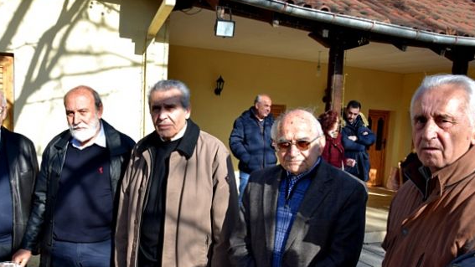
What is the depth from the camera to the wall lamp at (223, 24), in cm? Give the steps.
Edge pixels: (224, 7), (224, 37)
Physical size across the view ≈ 34.8 cm
Size in the image = 37 - 7 = 30 px
Focal length ≈ 440 px
Depth = focal length · physical size / size in the image = 440 · 34.8 / 30 = 510.4 cm
